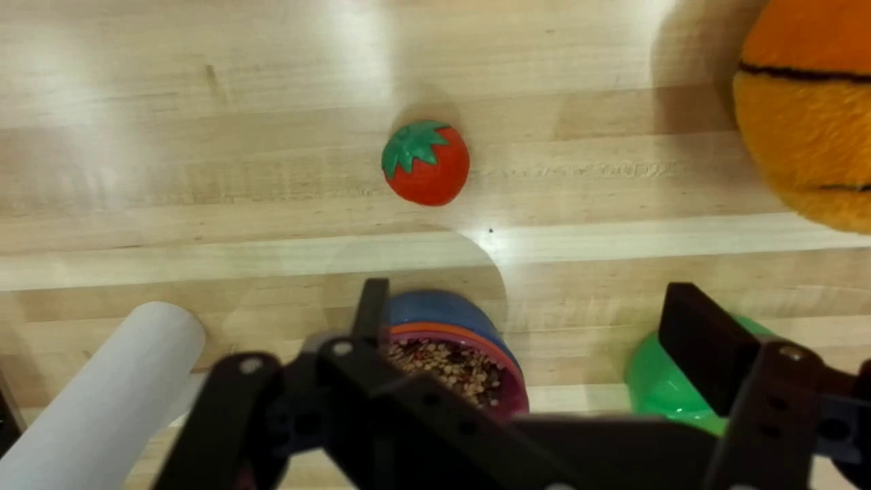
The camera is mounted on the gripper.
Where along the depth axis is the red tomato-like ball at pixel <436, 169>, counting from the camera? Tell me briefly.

I'd say 23.7 centimetres.

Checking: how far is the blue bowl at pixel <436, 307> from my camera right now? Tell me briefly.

That's 29.6 centimetres.

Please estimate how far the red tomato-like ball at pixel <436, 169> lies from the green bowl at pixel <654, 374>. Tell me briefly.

Straight line: 19.8 centimetres.

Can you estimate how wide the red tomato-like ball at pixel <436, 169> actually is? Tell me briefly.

It's about 4.4 centimetres across.

